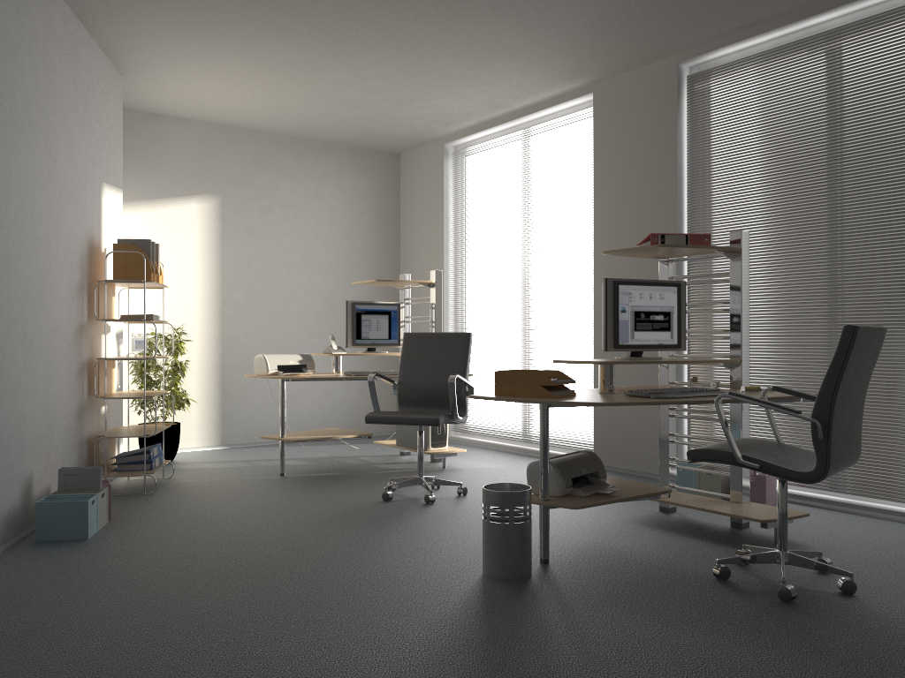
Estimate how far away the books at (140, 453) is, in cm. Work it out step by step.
Endpoints: (113, 462), (161, 449)
Real size ≈ 34.0 cm
Size in the image = √((161 − 113)² + (462 − 449)²) = 50 px
Focal length ≈ 780 px
Depth = focal length × real size ÷ size in the image = 780 × 34.0 ÷ 50 = 530.4 cm
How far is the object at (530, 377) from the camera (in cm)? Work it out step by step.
Endpoints: (494, 379), (574, 379)
Real size ≈ 37.0 cm
Size in the image = 574 − 494 = 80 px
Depth = focal length × real size ÷ size in the image = 780 × 37.0 ÷ 80 = 360.8 cm
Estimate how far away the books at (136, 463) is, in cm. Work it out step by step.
Endpoints: (113, 469), (164, 459)
Real size ≈ 34.9 cm
Size in the image = √((164 − 113)² + (469 − 459)²) = 52 px
Depth = focal length × real size ÷ size in the image = 780 × 34.9 ÷ 52 = 523.5 cm
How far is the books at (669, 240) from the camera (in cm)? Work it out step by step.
Endpoints: (643, 239), (710, 239)
Real size ≈ 36.2 cm
Size in the image = 710 − 643 = 67 px
Depth = focal length × real size ÷ size in the image = 780 × 36.2 ÷ 67 = 421.4 cm
